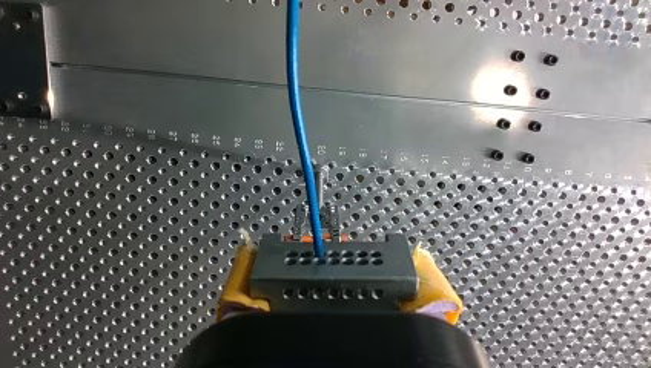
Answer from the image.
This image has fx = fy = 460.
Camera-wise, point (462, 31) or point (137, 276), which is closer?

point (462, 31)

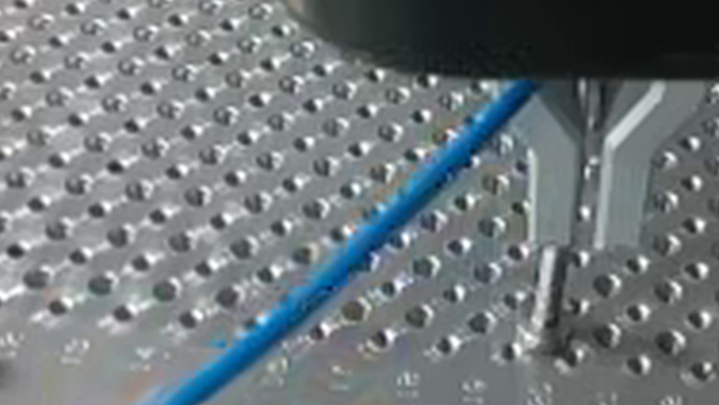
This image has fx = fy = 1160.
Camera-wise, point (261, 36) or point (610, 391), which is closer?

point (610, 391)

